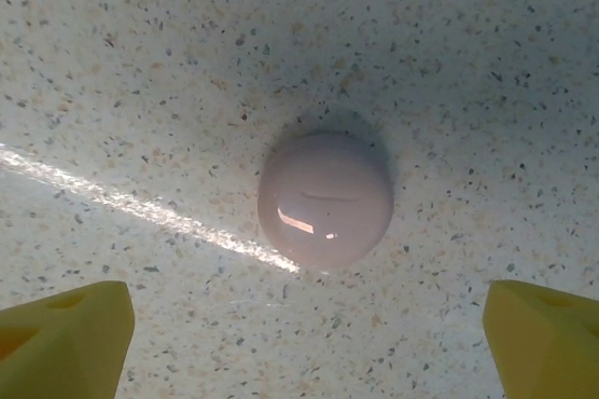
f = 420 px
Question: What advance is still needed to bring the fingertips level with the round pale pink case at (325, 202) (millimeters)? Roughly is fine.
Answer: 52 mm

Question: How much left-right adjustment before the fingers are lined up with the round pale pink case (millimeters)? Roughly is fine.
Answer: right: 7 mm

